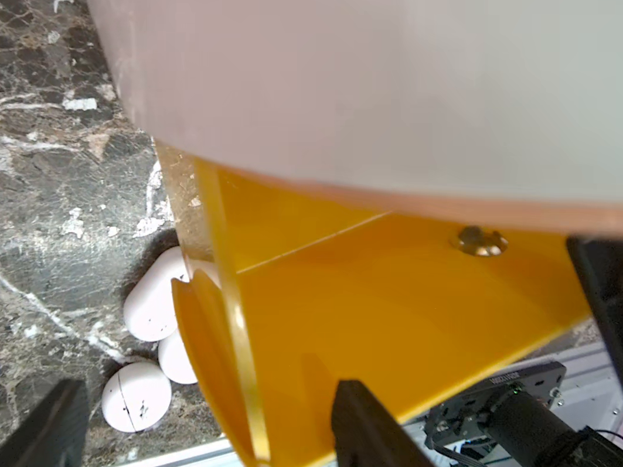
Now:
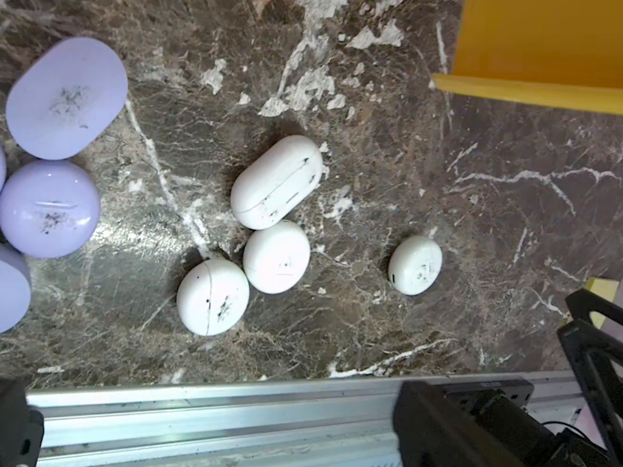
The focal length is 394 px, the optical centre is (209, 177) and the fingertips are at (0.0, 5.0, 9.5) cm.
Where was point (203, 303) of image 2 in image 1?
[121, 411]
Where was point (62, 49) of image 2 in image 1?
out of view
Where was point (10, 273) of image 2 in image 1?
out of view
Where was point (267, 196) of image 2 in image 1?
[151, 315]
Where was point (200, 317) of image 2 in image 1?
[122, 421]
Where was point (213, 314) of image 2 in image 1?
[134, 416]
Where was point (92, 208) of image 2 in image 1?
out of view
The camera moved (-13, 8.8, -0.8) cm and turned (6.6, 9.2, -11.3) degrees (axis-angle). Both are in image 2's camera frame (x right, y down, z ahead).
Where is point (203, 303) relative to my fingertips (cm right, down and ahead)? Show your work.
Match in image 1: (121, 411)
Lens distortion: small
With the camera's turn undone = (121, 411) rotated by (-6.6, -9.2, 11.3) degrees = (-15, 462)
Parallax in x = -15 − 203 = -218 px
Pixels from centre = -15 − 209 = -224 px
Depth = (focal length × move right − pixels from centre × move ahead) / parallax = (394 × (-13) − (-224) × (-0.8)) / (-218) = (-5122 − 179.2) / (-218) = -5301.2 / (-218) = 24.3 cm
Right of the camera ≈ -0.4 cm
Down from the camera ≈ 7.3 cm
Offset = (right, down, depth) − fingertips = (-0.4, 7.3, 24.3) − (0.0, 5.0, 9.5) = (-0.4, 2.3, 14.8) cm
Would the fingertips close on that exact spot? no
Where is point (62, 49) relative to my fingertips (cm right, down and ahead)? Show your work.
Match in image 1: out of view, so can't triangulate
Depth ≈ 17.3 cm
Right of the camera ≈ -6.4 cm
Down from the camera ≈ -5.3 cm
Offset = (right, down, depth) − fingertips = (-6.4, -5.3, 17.3) − (0.0, 5.0, 9.5) = (-6.4, -10.3, 7.8) cm
Would the fingertips close on that exact spot? no
